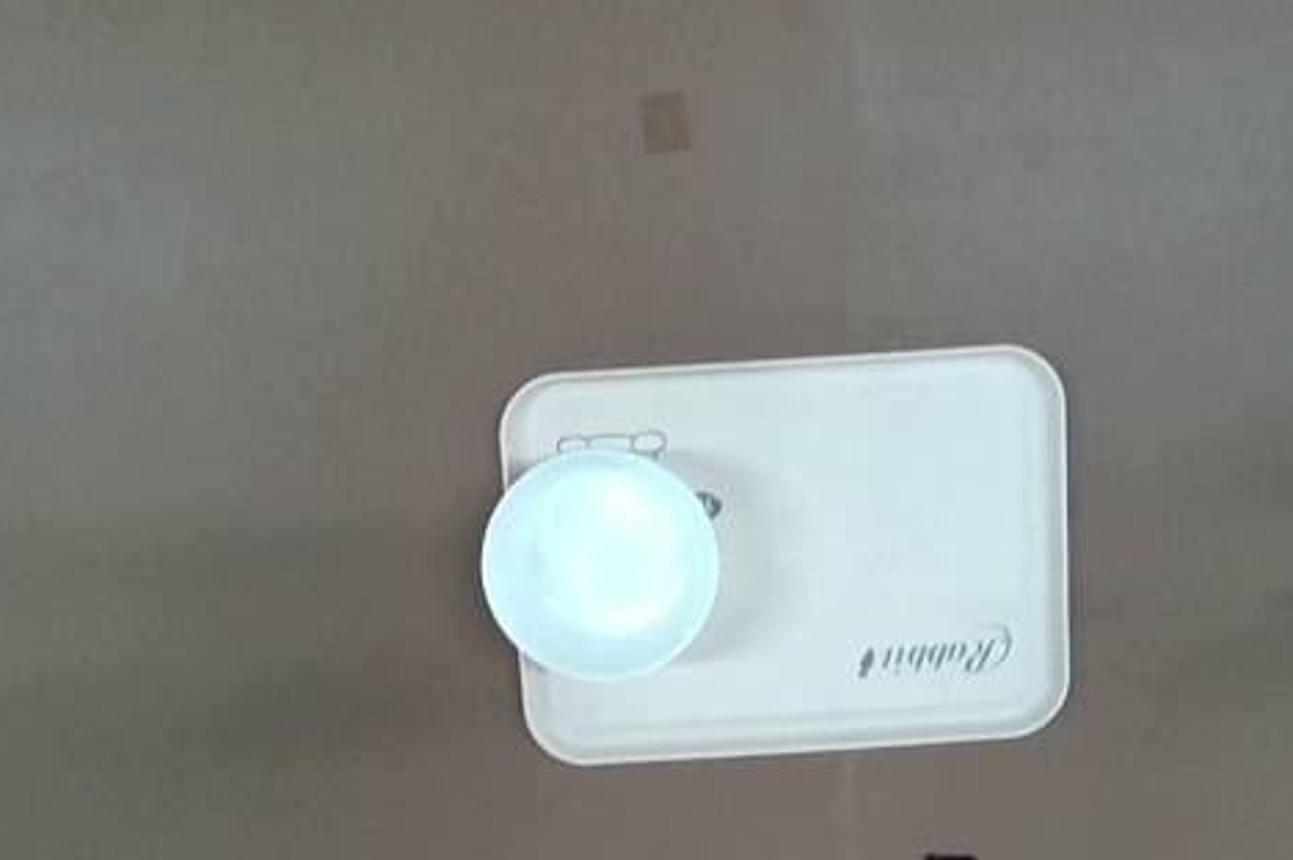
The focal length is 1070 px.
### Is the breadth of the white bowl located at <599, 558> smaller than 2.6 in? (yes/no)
no

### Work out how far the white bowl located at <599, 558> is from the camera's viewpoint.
57.9 cm.

